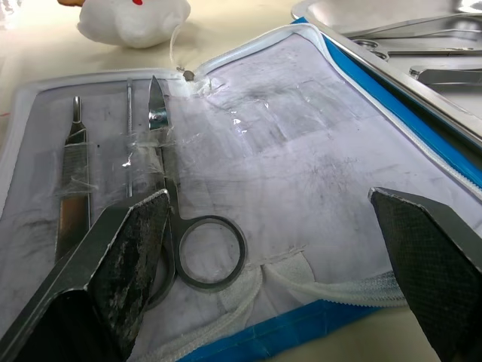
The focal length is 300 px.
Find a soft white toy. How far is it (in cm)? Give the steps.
Position in the image: (135, 18)
Edge pixels: (77, 24), (181, 24)
Span in pixels = 181 - 77 = 104 px
Physical span ≈ 7.8 cm
Depth = focal length * physical span / span in pixels = 300 * 7.8 / 104 = 22.5 cm
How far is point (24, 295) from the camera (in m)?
0.090
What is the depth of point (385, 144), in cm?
12.5
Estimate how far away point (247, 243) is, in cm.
10.2
